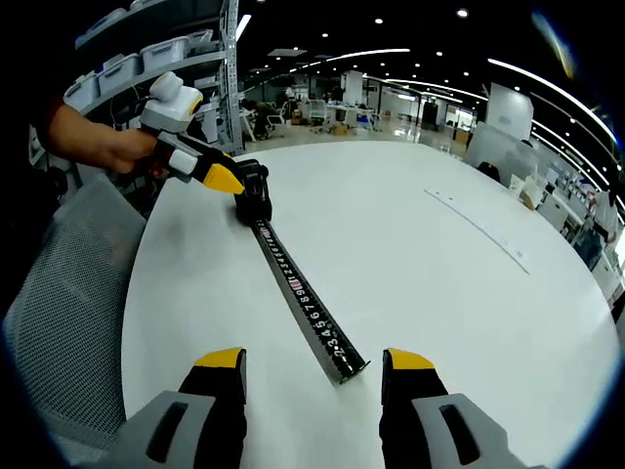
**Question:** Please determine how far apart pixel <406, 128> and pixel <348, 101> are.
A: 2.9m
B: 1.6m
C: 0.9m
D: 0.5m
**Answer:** B: 1.6m

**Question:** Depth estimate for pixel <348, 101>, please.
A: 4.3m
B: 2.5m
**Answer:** A: 4.3m

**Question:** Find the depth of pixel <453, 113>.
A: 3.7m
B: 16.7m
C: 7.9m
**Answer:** A: 3.7m

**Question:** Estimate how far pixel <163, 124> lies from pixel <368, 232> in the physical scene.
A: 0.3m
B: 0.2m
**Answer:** A: 0.3m

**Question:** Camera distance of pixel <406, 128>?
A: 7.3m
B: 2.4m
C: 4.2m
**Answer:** C: 4.2m

